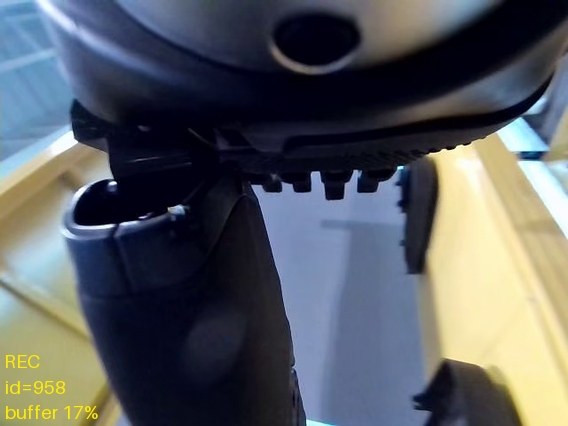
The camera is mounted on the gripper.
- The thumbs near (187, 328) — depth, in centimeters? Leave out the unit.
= 5.6
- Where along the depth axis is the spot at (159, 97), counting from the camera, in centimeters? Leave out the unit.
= 5.2
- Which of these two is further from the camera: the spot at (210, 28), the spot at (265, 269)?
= spot at (265, 269)
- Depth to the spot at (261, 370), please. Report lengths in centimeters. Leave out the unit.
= 7.2
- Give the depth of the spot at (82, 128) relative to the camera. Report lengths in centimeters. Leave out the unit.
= 6.4
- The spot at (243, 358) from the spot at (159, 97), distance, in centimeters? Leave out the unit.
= 6.1
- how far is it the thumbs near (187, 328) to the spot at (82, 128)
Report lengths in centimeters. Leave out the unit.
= 5.3
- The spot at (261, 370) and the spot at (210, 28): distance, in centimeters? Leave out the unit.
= 7.7
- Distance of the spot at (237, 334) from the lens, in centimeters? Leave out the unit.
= 6.3
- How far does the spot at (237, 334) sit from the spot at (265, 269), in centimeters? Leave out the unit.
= 1.7
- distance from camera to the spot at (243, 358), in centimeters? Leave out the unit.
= 6.6
